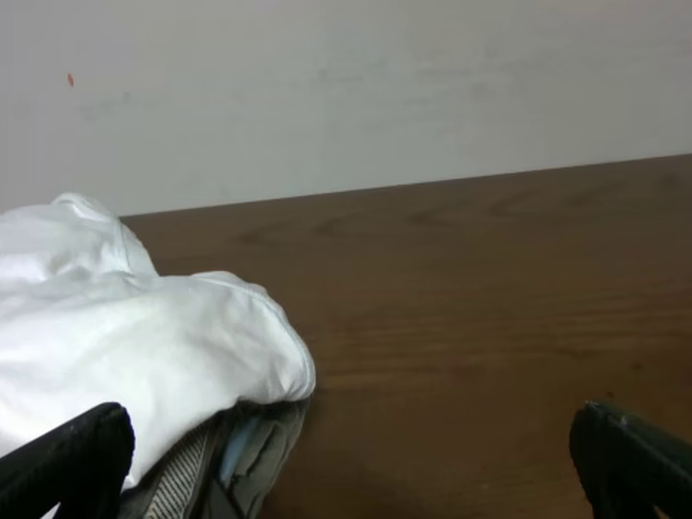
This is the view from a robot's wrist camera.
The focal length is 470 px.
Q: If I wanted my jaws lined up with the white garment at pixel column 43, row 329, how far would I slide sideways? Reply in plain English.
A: Lining my fingers up with the white garment takes a sideways move of 0.147 metres left.
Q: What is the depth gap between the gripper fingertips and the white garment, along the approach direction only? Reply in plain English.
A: Along where the gripper points, the separation between its tips and the white garment is 0.112 metres.
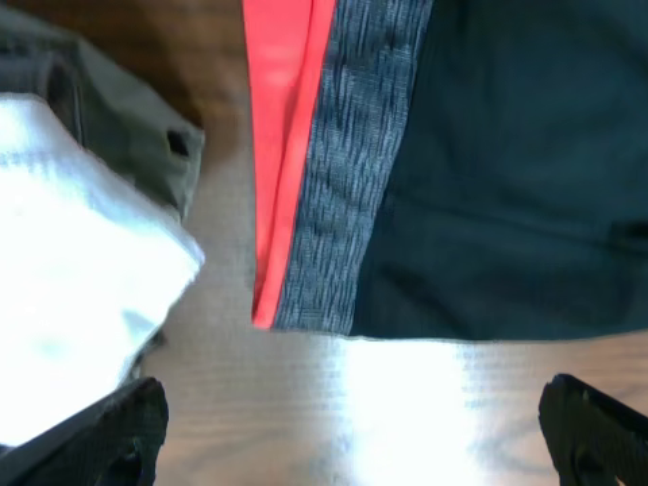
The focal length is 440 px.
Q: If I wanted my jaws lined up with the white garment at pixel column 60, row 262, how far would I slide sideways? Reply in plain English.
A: Lining my fingers up with the white garment takes a sideways move of 0.077 metres left.
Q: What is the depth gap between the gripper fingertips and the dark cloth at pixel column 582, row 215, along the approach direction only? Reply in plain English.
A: Along where the gripper points, the separation between its tips and the dark cloth at pixel column 582, row 215 is 0.128 metres.
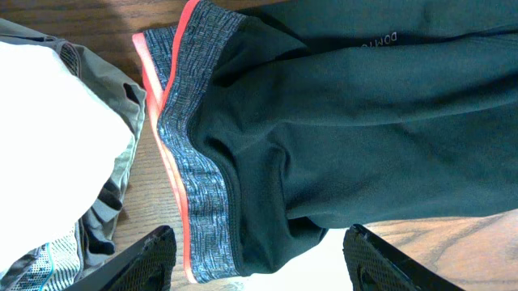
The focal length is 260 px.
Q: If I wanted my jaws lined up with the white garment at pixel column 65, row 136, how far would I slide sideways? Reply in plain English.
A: Lining my fingers up with the white garment at pixel column 65, row 136 takes a sideways move of 0.100 metres left.
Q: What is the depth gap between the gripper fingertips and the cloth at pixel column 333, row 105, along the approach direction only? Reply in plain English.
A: Along where the gripper points, the separation between its tips and the cloth at pixel column 333, row 105 is 0.127 metres.
